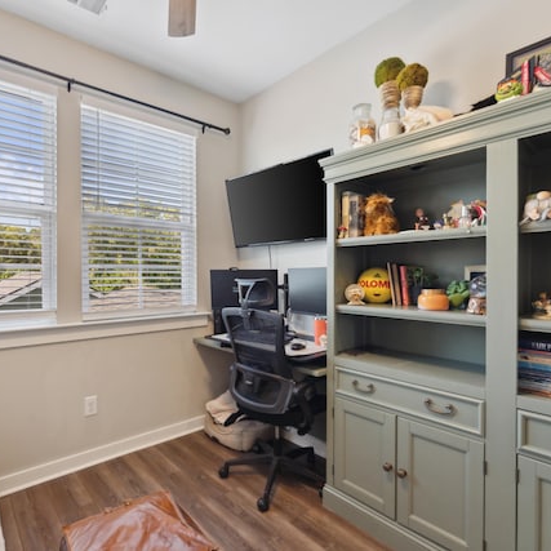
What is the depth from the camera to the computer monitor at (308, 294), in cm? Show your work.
Edge pixels: (306, 267), (306, 314)
Actual span across the view ~ 31.6 cm
Apparent span = 314 - 267 = 47 px
Focal length ~ 360 px
Depth = focal length * actual span / apparent span = 360 * 31.6 / 47 = 242.0 cm
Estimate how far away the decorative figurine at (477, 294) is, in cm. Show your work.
Edge pixels: (478, 275), (476, 314)
Actual span across the view ~ 16.7 cm
Apparent span = sqrt((478 - 476)**2 + (314 - 275)**2) = 39 px
Depth = focal length * actual span / apparent span = 360 * 16.7 / 39 = 154.2 cm
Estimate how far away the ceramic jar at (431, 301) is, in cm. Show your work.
Edge pixels: (417, 300), (449, 300)
Actual span across the view ~ 14.6 cm
Apparent span = 449 - 417 = 32 px
Depth = focal length * actual span / apparent span = 360 * 14.6 / 32 = 164.2 cm
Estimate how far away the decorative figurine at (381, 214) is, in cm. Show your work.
Edge pixels: (381, 193), (381, 235)
Actual span across the view ~ 21.7 cm
Apparent span = 235 - 193 = 42 px
Depth = focal length * actual span / apparent span = 360 * 21.7 / 42 = 186.0 cm
